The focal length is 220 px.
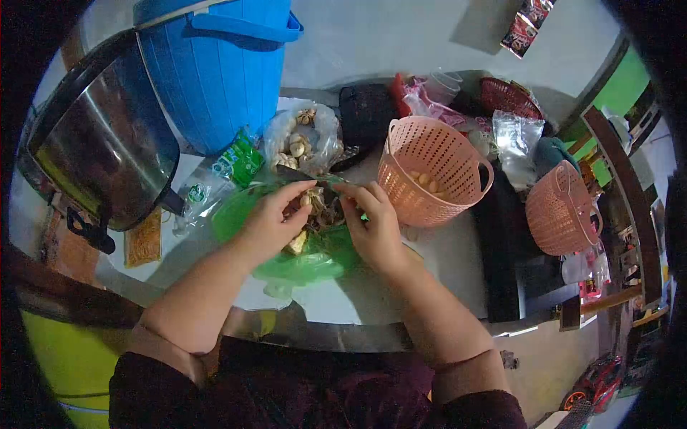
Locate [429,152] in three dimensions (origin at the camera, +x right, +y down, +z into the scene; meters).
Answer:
(0.170, -0.149, 0.414)

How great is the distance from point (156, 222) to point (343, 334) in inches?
14.94

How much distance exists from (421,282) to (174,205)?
1.395 feet

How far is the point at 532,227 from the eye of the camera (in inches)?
12.42

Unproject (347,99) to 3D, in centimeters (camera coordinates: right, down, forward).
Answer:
(0.2, -29.3, 45.4)

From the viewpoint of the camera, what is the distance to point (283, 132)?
0.38m

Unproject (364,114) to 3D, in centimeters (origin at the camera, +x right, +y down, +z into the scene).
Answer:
(4.0, -24.5, 44.5)

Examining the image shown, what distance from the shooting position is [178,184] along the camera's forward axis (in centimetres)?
33.7

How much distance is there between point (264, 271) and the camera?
30.5 cm

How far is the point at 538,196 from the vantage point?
29.7 cm

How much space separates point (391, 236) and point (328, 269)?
0.10 m

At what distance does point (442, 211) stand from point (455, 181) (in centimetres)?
14.3

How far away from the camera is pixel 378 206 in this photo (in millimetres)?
275

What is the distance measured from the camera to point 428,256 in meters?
0.39

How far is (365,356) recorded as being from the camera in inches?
11.22

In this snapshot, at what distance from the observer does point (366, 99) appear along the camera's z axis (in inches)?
17.70

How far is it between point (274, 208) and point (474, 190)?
326mm
